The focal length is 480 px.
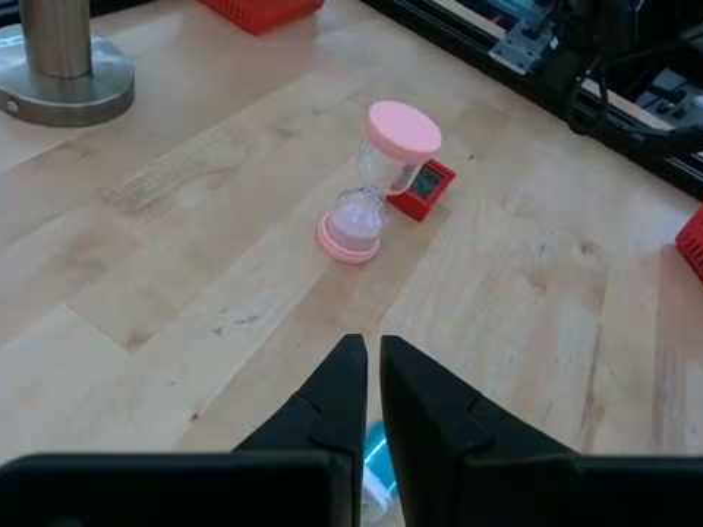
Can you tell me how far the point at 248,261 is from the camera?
0.293 meters

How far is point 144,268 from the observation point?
26.4 cm

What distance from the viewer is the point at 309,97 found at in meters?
0.432

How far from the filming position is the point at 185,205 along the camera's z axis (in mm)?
303

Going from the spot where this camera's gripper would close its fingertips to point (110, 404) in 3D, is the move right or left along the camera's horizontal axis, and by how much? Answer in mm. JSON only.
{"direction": "left", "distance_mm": 116}

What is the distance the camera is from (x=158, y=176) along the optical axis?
1.020 feet

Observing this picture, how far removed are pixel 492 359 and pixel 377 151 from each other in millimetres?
154

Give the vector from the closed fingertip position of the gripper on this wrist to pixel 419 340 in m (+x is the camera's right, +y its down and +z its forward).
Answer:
(0.038, 0.028, 0.189)

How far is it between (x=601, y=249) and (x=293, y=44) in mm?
357

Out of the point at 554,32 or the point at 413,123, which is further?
the point at 554,32

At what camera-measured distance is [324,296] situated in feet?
0.970

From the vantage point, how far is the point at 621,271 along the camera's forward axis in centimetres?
42.4

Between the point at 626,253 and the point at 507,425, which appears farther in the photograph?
the point at 626,253

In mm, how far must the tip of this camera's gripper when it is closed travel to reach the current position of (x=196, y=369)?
157

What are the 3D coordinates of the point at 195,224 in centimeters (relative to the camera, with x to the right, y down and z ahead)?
(-9.9, -2.4, 29.6)

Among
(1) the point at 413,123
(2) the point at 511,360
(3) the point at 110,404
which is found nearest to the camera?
(3) the point at 110,404

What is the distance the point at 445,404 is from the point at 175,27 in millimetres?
469

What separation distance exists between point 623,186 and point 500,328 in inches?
11.92

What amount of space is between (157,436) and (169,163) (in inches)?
7.44

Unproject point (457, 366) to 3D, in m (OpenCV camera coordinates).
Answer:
(0.065, 0.064, 0.297)

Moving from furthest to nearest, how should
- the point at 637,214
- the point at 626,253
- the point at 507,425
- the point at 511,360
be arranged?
the point at 637,214 → the point at 626,253 → the point at 511,360 → the point at 507,425

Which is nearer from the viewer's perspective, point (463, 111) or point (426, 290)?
point (426, 290)

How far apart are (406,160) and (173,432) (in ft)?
0.588

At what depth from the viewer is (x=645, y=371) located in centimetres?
35.3

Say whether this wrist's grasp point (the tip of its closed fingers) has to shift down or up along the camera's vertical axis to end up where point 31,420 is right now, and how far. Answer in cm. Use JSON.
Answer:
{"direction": "down", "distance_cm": 4.8}

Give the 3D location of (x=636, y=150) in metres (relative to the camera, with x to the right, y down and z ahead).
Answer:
(0.332, -0.132, 0.569)

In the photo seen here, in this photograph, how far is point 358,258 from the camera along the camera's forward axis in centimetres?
31.9
